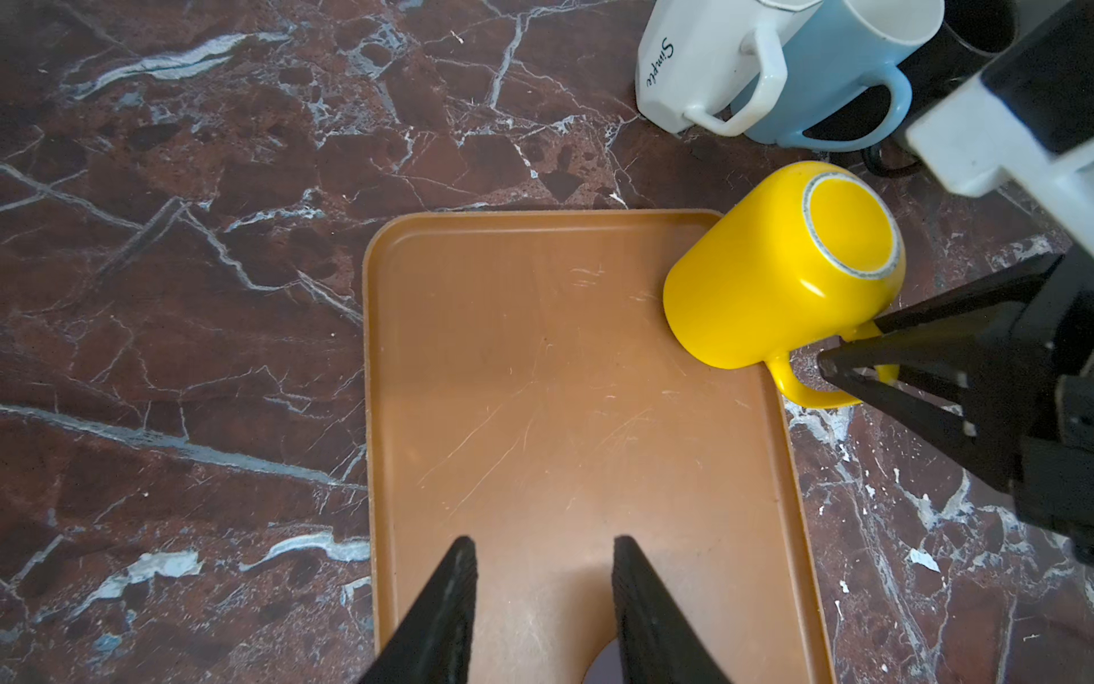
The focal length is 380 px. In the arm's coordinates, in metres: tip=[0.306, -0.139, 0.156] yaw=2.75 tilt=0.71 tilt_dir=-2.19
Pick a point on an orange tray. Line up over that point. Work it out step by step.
Orange tray: at (556, 433)
Spot straight below the gripper: (496, 485)
Gap right in the picture ≈ 0.038 m
Gap up in the picture ≈ 0.030 m
Picture right, in the arm's axes = (cos(yaw), sin(yaw)) = (cos(2.75), sin(2.75)) = (-0.924, 0.382)
Picture up, in the arm's axes = (-sin(yaw), cos(yaw)) = (-0.382, -0.924)
Move = gap right · picture right + gap up · picture up = 0.038 · (-0.924, 0.382) + 0.030 · (-0.382, -0.924) = (-0.047, -0.013) m
Goal = tip + move = (0.306, -0.139) + (-0.047, -0.013) = (0.259, -0.152) m
Distance to move = √((-0.047)² + (-0.013)²) = 0.049 m
Already lined up (within 0.02 m)? 0.049 ≥ 0.02, so no
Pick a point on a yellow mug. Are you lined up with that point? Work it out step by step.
Yellow mug: at (792, 274)
Spot straight below the gripper: (496, 485)
Gap right in the picture ≈ 0.122 m
Gap up in the picture ≈ 0.094 m
Picture right, in the arm's axes = (cos(yaw), sin(yaw)) = (cos(2.75), sin(2.75)) = (-0.924, 0.382)
Picture up, in the arm's axes = (-sin(yaw), cos(yaw)) = (-0.382, -0.924)
Move = gap right · picture right + gap up · picture up = 0.122 · (-0.924, 0.382) + 0.094 · (-0.382, -0.924) = (-0.149, -0.040) m
Goal = tip + move = (0.306, -0.139) + (-0.149, -0.040) = (0.157, -0.179) m
Distance to move = √((-0.149)² + (-0.040)²) = 0.154 m
Lined up (within 0.02 m)? 0.154 ≥ 0.02, so no
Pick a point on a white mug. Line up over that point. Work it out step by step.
White mug: at (708, 44)
Spot straight below the gripper: (496, 485)
Gap right in the picture ≈ 0.110 m
Gap up in the picture ≈ 0.234 m
Picture right, in the arm's axes = (cos(yaw), sin(yaw)) = (cos(2.75), sin(2.75)) = (-0.924, 0.382)
Picture up, in the arm's axes = (-sin(yaw), cos(yaw)) = (-0.382, -0.924)
Move = gap right · picture right + gap up · picture up = 0.110 · (-0.924, 0.382) + 0.234 · (-0.382, -0.924) = (-0.191, -0.174) m
Goal = tip + move = (0.306, -0.139) + (-0.191, -0.174) = (0.115, -0.313) m
Distance to move = √((-0.191)² + (-0.174)²) = 0.258 m
Already lined up (within 0.02 m)? 0.258 ≥ 0.02, so no
